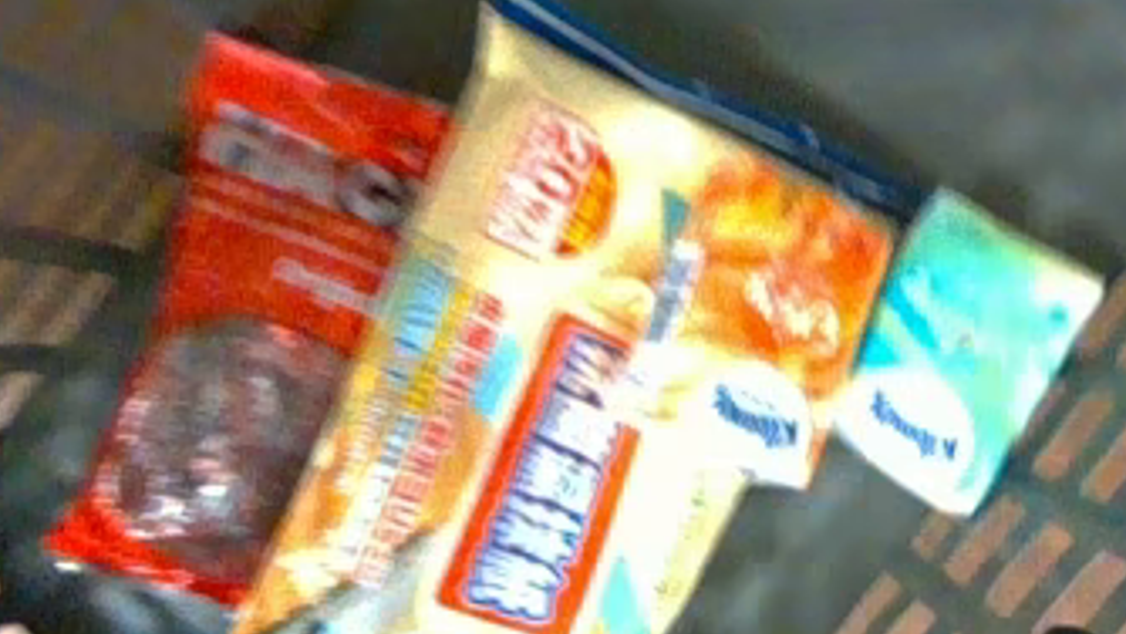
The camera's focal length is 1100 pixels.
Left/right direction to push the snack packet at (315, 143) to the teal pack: right.
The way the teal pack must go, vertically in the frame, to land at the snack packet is up.
